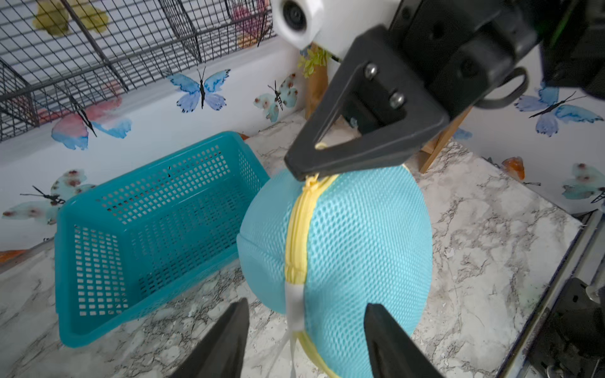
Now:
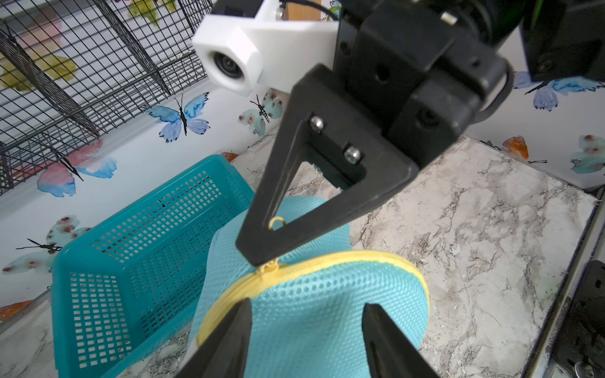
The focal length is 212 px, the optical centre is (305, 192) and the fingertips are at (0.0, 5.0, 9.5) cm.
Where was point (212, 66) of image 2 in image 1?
[280, 16]
